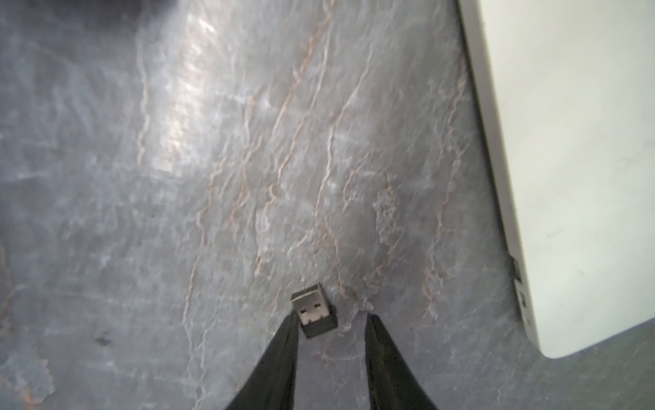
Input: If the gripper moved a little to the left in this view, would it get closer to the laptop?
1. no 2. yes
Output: 1.
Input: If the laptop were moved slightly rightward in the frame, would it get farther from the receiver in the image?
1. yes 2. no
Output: 1.
